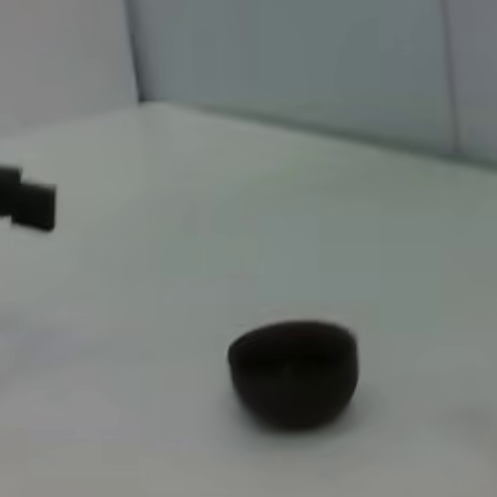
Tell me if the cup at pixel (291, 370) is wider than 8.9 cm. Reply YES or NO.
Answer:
NO.
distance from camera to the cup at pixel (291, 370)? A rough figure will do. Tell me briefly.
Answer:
The camera is 45 cm from the cup at pixel (291, 370).
